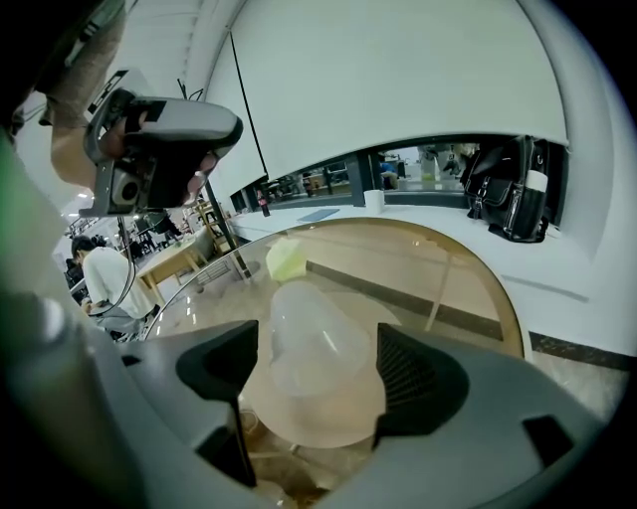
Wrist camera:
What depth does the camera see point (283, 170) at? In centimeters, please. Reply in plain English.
The camera is separated from point (283, 170) by 102.0 cm.
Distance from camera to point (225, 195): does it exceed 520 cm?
No
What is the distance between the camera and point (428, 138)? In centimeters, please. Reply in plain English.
From the viewpoint of this photo, point (428, 138) is 46.0 cm away.
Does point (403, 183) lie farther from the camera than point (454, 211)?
Yes
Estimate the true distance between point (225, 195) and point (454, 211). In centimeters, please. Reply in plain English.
Between point (225, 195) and point (454, 211), the distance is 315.3 cm.
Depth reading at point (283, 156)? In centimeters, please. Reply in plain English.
Looking through the camera, point (283, 156) is about 94.7 cm away.
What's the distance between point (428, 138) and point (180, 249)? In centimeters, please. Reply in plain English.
The distance separating point (428, 138) and point (180, 249) is roughly 150.0 cm.
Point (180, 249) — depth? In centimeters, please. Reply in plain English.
The depth of point (180, 249) is 80.6 cm.
